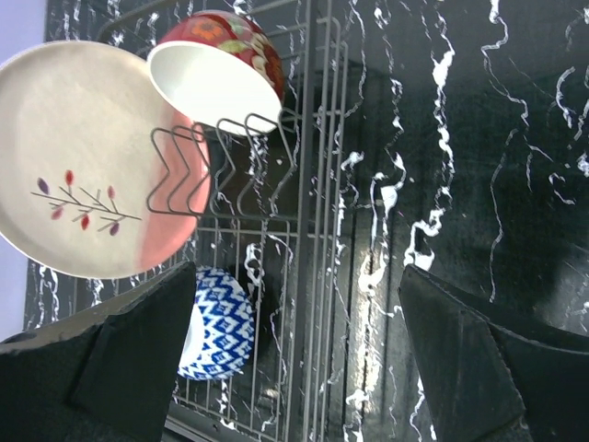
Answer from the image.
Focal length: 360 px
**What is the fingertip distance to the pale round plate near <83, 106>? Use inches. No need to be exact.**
11 in

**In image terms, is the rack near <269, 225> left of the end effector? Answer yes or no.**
Yes

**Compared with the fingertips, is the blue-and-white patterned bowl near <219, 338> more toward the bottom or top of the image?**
Bottom

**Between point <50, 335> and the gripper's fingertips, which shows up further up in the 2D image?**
The gripper's fingertips

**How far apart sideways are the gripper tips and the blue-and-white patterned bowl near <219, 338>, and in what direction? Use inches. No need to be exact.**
Left: 3 in

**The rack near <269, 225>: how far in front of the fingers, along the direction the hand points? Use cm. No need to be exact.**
16 cm

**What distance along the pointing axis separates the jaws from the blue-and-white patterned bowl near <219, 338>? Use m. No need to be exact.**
0.05 m

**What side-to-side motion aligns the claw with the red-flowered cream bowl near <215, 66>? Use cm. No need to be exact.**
Left: 6 cm

